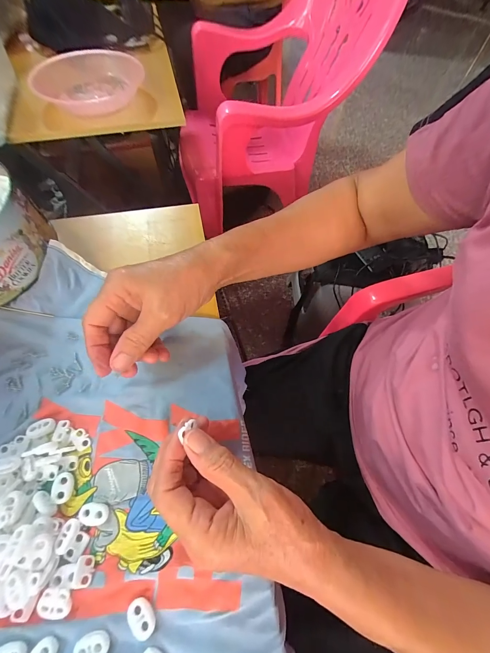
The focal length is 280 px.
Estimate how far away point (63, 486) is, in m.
0.23
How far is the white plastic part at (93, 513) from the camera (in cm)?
22.4
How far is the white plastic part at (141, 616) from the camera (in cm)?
19.5
